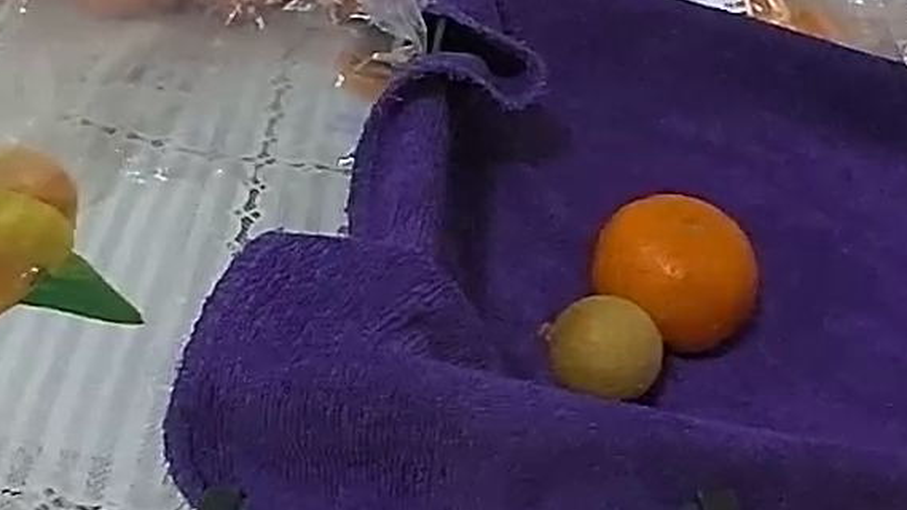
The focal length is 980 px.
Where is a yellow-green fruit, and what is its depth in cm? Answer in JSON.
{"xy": [604, 349], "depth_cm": 20.4}
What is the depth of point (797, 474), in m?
0.171
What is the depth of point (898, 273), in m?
0.287
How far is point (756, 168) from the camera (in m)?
0.316
